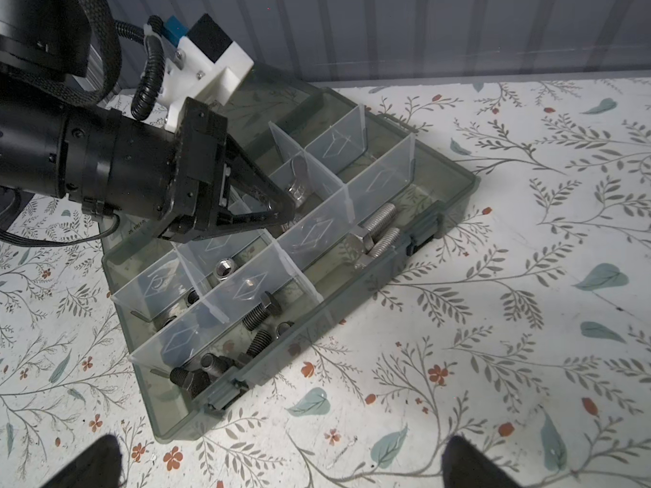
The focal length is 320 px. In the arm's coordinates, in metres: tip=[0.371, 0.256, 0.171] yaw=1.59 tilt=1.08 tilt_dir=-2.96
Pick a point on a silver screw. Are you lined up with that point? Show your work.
Silver screw: at (361, 238)
Going straight down, the gripper lands at: (347, 478)
Gap right in the picture ≈ 0.035 m
Gap up in the picture ≈ 0.162 m
Picture right, in the arm's axes = (cos(yaw), sin(yaw)) = (cos(1.59), sin(1.59)) = (-0.019, 1.000)
Picture up, in the arm's axes = (-sin(yaw), cos(yaw)) = (-1.000, -0.019)
Move = gap right × picture right + gap up × picture up = 0.035 × (-0.019, 1.000) + 0.162 × (-1.000, -0.019) = (-0.163, 0.032) m
Goal = tip + move = (0.371, 0.256) + (-0.163, 0.032) = (0.208, 0.288) m
Length of the move = √((-0.163)² + 0.032²) = 0.166 m
Lined up (within 0.02 m)? 0.166 ≥ 0.02, so no
